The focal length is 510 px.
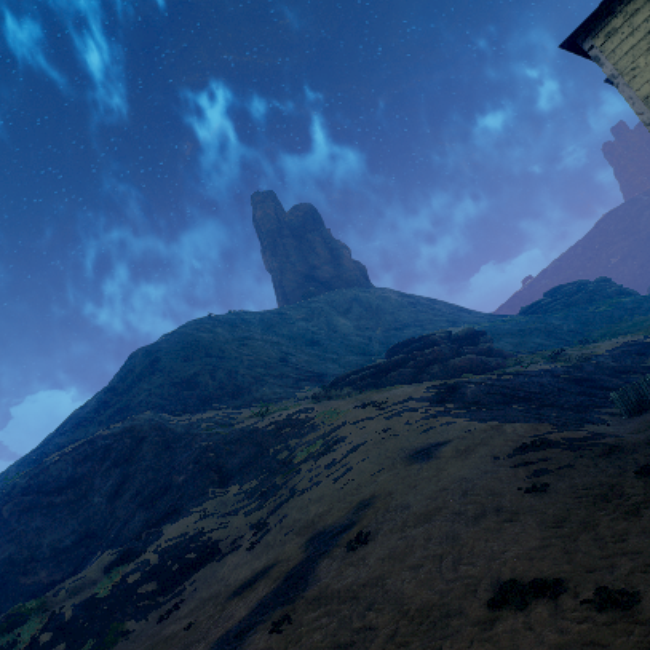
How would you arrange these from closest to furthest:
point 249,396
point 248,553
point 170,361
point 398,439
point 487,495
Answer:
point 487,495 < point 248,553 < point 398,439 < point 249,396 < point 170,361

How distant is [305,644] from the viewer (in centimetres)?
707

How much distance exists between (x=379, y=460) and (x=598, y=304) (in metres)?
55.5

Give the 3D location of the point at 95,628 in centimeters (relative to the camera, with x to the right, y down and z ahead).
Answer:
(-698, 916, 1581)

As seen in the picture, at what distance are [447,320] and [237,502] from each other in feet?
202

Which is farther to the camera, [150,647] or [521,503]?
[150,647]

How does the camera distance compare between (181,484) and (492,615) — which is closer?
(492,615)

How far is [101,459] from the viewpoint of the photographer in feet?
92.3

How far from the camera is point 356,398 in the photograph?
83.8 feet

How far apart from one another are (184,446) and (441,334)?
22.4 meters

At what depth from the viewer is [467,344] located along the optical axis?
39652mm

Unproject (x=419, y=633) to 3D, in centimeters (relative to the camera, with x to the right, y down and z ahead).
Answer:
(103, 337, 576)

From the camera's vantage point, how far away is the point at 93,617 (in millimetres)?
16467

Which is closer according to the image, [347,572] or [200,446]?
[347,572]

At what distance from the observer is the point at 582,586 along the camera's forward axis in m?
5.26

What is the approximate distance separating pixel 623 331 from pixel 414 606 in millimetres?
49255

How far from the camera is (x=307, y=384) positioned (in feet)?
130

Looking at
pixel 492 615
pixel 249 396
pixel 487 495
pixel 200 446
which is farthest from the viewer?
pixel 249 396

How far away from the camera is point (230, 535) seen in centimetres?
1738

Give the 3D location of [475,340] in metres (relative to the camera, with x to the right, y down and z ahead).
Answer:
(11.64, 1.18, 39.90)

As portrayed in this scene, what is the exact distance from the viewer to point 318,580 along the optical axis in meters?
9.70

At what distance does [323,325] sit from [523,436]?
5400 cm

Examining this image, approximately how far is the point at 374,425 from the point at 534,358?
20213mm
